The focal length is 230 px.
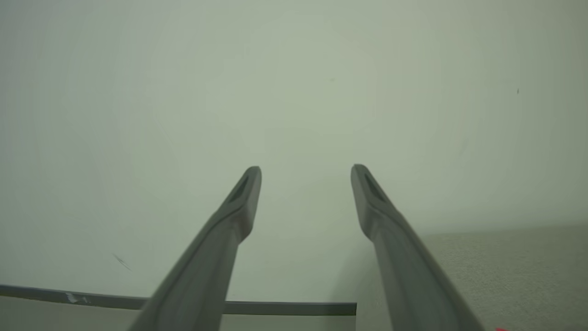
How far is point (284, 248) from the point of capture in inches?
20.32

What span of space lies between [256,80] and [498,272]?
455mm

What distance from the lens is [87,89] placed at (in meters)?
0.40

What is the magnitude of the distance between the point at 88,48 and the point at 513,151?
2.607 feet

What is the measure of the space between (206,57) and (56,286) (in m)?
0.77

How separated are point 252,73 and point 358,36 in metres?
0.18

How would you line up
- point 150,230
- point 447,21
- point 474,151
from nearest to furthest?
point 447,21 < point 474,151 < point 150,230

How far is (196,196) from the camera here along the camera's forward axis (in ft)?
1.55

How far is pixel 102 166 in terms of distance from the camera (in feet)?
1.49

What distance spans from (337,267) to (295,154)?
301 millimetres

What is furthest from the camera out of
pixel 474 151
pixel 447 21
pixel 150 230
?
pixel 150 230

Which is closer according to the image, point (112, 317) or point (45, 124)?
point (45, 124)

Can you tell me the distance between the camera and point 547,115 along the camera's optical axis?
0.39 metres

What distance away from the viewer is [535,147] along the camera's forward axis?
0.41 m

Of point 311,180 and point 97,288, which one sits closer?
point 311,180

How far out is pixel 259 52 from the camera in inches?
14.49

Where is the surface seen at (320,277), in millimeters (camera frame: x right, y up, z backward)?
(64, -279, -546)

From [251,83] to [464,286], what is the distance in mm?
427

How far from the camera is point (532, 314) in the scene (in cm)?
23.0

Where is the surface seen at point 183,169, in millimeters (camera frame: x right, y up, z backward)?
(-223, -14, -452)

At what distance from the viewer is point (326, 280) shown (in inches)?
21.65

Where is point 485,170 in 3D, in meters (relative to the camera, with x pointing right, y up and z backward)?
(0.374, -0.016, -0.433)
